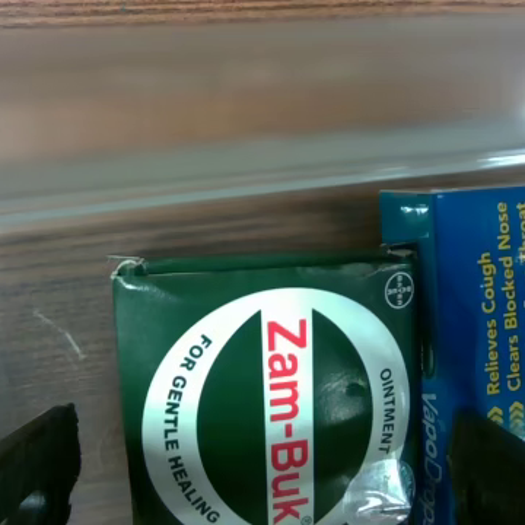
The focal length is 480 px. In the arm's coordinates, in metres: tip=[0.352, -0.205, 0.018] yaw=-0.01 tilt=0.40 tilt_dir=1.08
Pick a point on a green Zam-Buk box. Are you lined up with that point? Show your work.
Green Zam-Buk box: pixel (267, 359)
Spot straight below the gripper: (262, 431)
Error right in the picture ≈ 0.001 m
Error up in the picture ≈ 0.016 m
Picture right, in the arm's axes = (cos(yaw), sin(yaw)) = (cos(-0.01), sin(-0.01)) = (1.000, -0.010)
Picture up, in the arm's axes = (-sin(yaw), cos(yaw)) = (0.010, 1.000)
Move = error right · picture right + error up · picture up = 0.001 · (1.000, -0.010) + 0.016 · (0.010, 1.000) = (0.001, 0.016) m
Goal = tip + move = (0.352, -0.205) + (0.001, 0.016) = (0.353, -0.189) m
Distance to move = √(0.001² + 0.016²) = 0.016 m
Lined up (within 0.02 m)? 0.016 < 0.02, so yes
